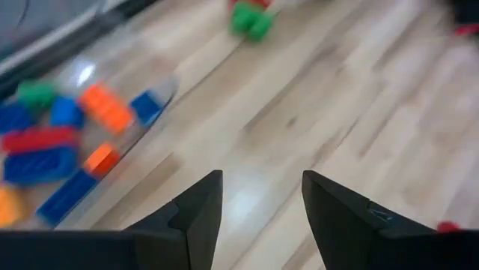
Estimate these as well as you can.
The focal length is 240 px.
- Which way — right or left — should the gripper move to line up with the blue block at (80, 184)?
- left
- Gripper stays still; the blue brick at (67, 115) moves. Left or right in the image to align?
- right
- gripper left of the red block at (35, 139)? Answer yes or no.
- no
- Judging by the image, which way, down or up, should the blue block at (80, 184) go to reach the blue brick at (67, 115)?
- up
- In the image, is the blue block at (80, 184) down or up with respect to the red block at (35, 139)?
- down
